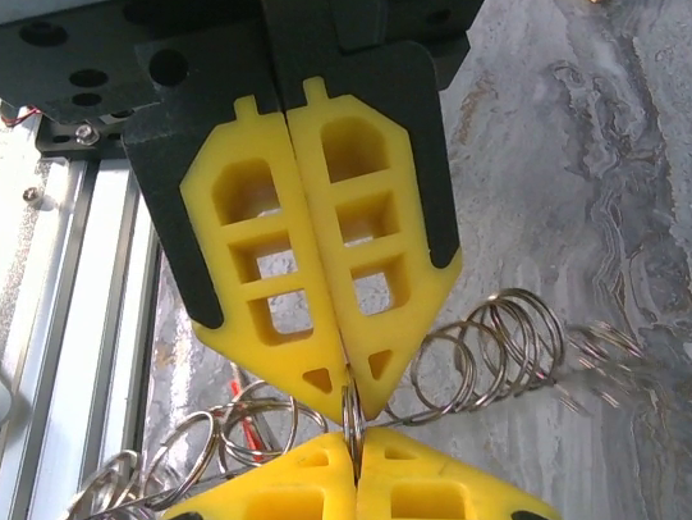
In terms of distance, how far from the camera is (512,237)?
29.5 cm

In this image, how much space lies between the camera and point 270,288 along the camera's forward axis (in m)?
0.090

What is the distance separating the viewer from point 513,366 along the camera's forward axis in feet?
0.850

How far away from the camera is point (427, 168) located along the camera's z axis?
89 millimetres

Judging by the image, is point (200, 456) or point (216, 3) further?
point (200, 456)

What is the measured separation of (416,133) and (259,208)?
0.118 feet

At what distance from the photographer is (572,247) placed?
29.2 cm

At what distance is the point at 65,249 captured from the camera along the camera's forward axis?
294 mm

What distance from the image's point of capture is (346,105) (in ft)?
0.276

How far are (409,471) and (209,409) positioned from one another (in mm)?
198

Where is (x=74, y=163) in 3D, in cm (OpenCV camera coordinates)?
(-17.5, -6.2, 32.3)

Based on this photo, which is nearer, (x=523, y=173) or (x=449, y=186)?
(x=449, y=186)

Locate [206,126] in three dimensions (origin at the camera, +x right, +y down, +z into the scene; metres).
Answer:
(-0.023, -0.022, 0.083)

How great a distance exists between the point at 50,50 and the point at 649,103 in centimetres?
37.6

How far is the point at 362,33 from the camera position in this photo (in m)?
0.082

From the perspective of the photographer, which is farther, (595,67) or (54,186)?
(595,67)

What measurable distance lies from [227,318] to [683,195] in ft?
1.060

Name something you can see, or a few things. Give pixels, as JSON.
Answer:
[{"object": "keyring", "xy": [490, 345]}]
